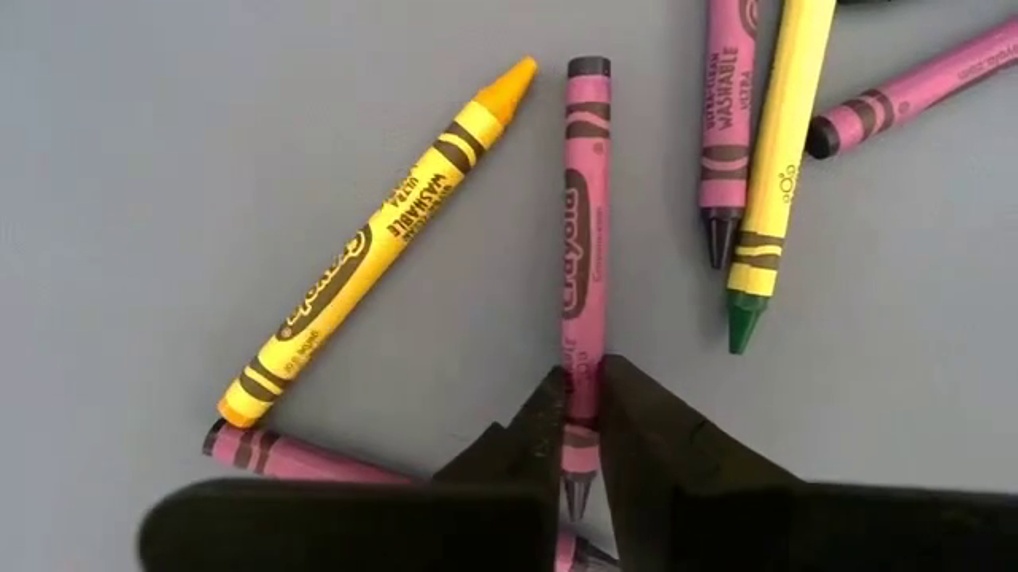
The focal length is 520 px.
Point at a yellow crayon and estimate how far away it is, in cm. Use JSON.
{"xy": [468, 137], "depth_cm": 9.5}
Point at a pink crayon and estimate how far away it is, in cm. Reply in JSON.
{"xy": [888, 105], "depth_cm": 9.5}
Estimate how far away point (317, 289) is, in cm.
10.0
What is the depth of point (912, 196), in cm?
10.4
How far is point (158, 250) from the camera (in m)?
0.106
